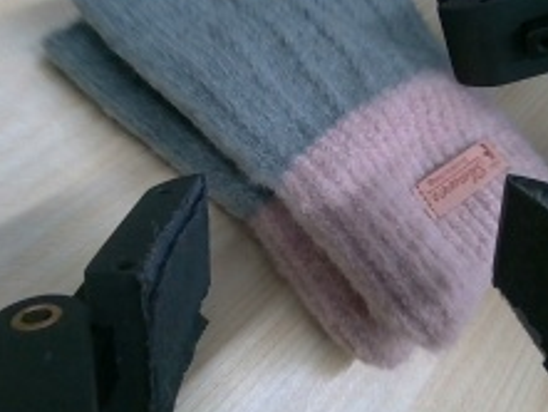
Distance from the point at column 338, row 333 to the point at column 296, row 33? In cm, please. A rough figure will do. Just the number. 8
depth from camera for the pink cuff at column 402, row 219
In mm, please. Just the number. 132
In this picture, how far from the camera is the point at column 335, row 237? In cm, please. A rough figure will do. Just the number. 13
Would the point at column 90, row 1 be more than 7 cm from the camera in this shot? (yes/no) Yes
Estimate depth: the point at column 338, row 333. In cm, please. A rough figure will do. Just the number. 13
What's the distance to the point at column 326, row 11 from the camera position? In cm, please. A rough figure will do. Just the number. 16
